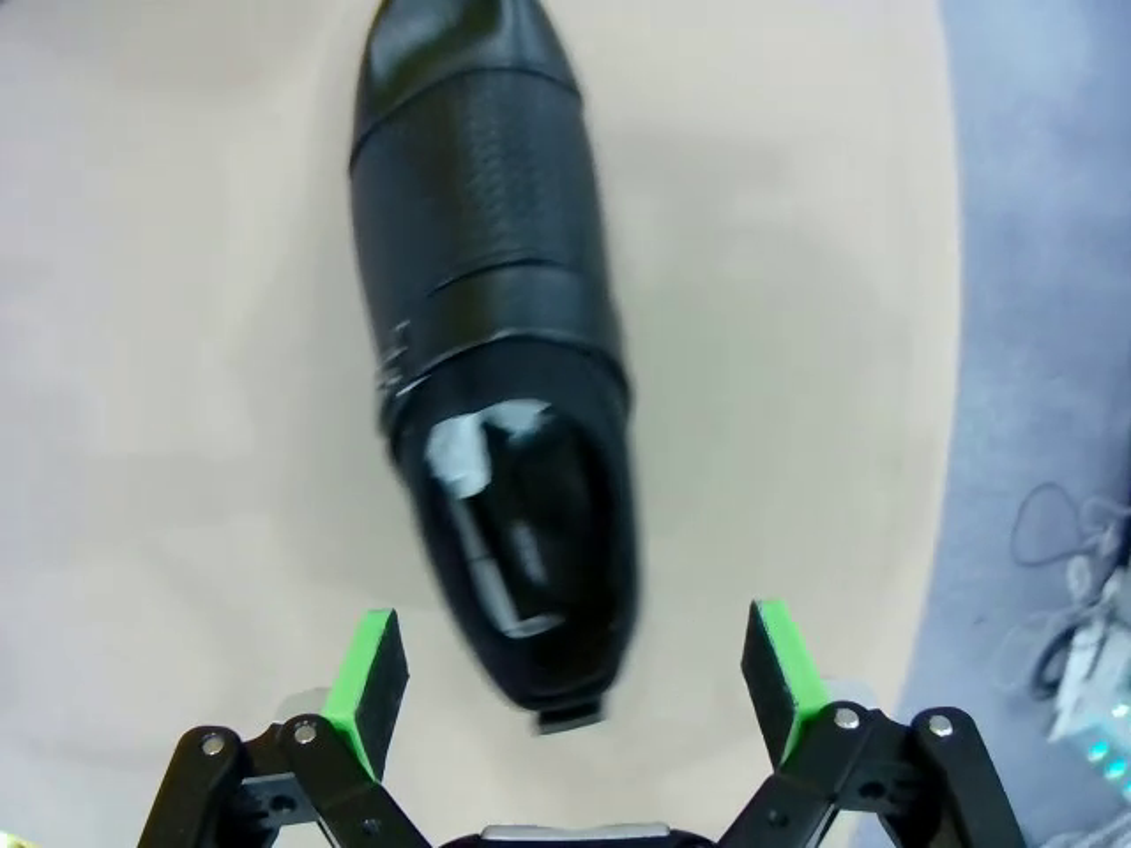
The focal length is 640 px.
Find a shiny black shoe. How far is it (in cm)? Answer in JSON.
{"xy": [478, 207], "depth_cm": 17.4}
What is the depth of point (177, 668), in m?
0.282
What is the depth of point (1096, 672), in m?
1.448
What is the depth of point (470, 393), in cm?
15.5
